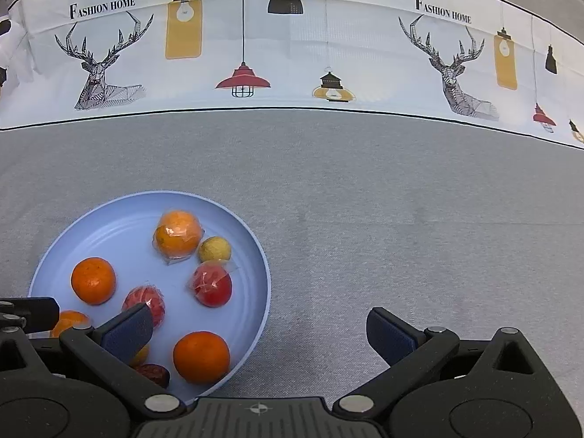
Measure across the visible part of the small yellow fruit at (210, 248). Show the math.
True size ~ 2.8 cm
Edge pixels: (197, 249), (231, 248)
Size in pixels = sqrt((231 - 197)**2 + (249 - 248)**2) = 34 px
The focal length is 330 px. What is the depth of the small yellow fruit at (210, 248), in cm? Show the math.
Distance from the camera = focal length * true size / size in pixels = 330 * 2.8 / 34 = 27.2 cm
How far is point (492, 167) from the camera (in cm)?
37.4
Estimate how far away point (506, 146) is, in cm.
41.2
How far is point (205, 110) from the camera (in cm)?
44.0
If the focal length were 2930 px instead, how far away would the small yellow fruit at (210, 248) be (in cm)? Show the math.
Distance from the camera = focal length * true size / size in pixels = 2930 * 2.8 / 34 = 241.3 cm
